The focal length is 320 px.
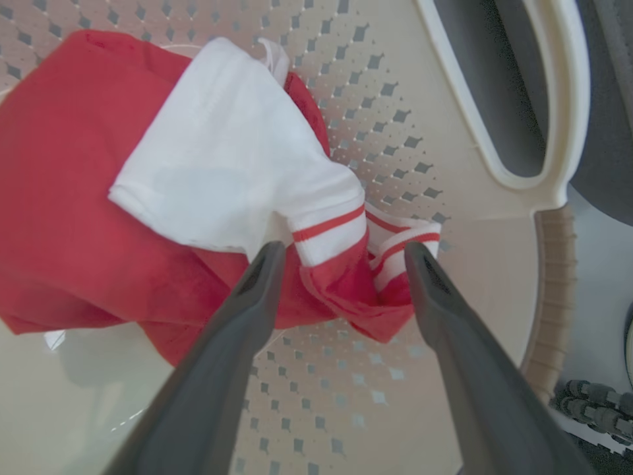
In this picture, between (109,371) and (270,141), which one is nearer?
(270,141)

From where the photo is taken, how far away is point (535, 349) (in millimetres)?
101

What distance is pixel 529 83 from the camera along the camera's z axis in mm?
241

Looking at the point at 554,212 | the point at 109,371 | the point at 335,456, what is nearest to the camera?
the point at 554,212

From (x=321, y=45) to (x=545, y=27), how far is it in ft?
0.315

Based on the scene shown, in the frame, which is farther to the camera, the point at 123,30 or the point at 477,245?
the point at 123,30

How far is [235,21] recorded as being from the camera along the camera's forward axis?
16.1cm

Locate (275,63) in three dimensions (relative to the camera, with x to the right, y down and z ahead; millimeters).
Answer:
(-20, -89, 165)

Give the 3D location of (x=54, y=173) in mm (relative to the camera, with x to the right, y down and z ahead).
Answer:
(-107, -26, 141)

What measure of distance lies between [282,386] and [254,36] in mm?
180

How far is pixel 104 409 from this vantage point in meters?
0.192

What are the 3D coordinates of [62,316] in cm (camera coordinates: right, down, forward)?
(-10.6, 3.3, 14.6)

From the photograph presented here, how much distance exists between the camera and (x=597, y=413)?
0.916 ft

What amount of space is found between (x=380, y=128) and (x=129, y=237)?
119 mm

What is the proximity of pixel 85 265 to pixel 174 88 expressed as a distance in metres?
0.082

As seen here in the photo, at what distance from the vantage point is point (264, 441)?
0.484 ft

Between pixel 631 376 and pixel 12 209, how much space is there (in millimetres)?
637

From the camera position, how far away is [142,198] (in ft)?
0.450

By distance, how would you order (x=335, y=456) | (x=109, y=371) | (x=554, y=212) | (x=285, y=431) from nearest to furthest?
(x=554, y=212)
(x=335, y=456)
(x=285, y=431)
(x=109, y=371)

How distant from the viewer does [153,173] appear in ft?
0.456

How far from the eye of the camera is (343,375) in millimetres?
151

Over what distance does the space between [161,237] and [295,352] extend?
9.1 cm

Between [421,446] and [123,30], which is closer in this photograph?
[421,446]
